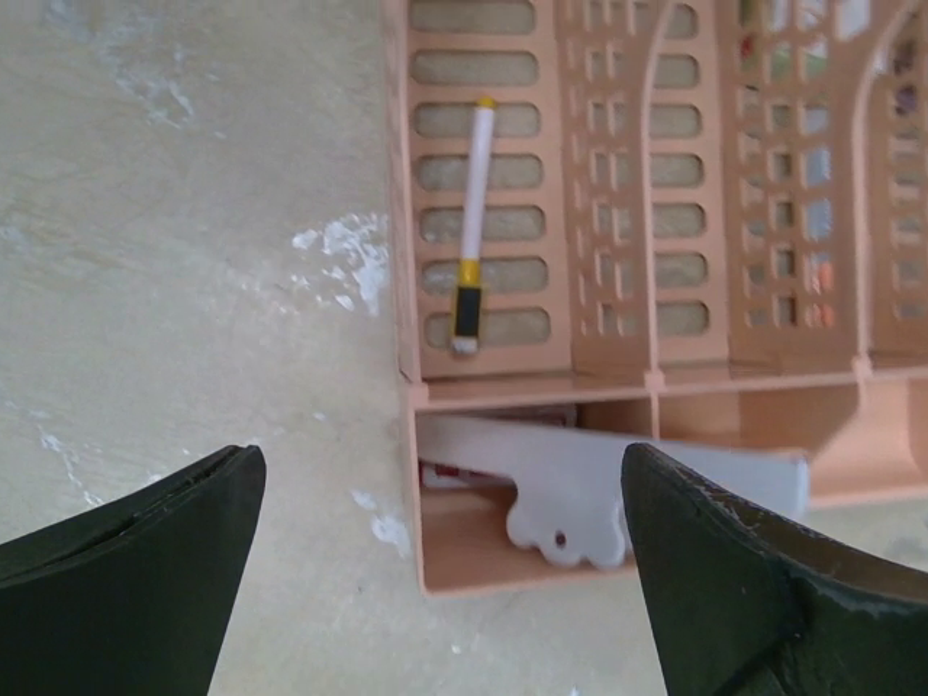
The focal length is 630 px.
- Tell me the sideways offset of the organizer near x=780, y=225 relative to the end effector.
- Right: 14.5 centimeters
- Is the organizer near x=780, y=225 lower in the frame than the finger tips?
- No
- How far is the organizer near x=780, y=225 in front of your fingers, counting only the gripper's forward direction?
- Around 14.6 centimeters
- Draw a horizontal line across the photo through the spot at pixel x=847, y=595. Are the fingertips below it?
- No
